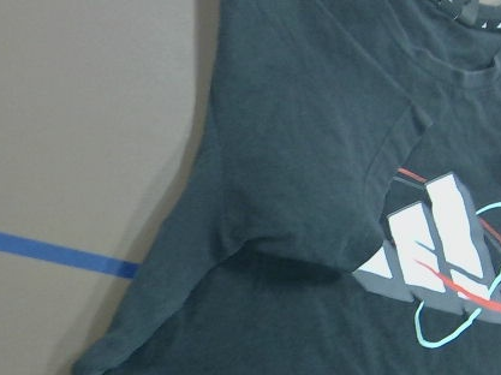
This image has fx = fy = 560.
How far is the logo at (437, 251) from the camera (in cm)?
42.2
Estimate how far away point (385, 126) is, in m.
0.424
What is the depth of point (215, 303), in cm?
33.6
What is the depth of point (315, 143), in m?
0.388
